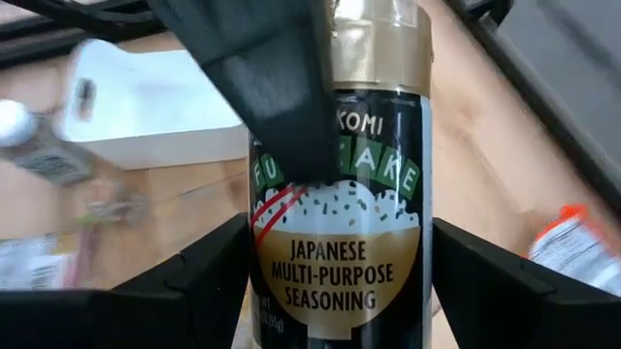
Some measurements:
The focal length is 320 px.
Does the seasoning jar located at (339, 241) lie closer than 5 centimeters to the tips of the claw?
Yes.

